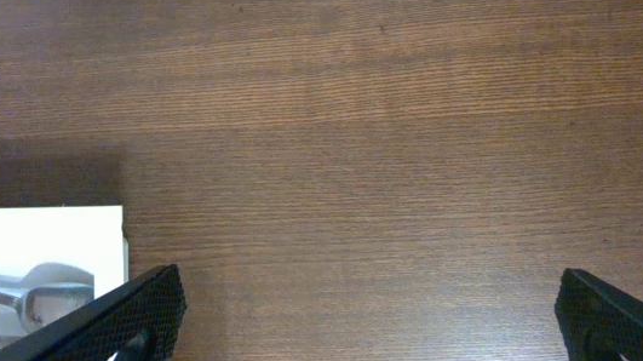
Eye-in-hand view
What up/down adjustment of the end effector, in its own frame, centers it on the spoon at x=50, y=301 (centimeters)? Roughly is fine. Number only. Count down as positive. 15
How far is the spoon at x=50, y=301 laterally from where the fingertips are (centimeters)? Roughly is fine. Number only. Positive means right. -23
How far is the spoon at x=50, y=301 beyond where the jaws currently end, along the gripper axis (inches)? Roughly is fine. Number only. 5
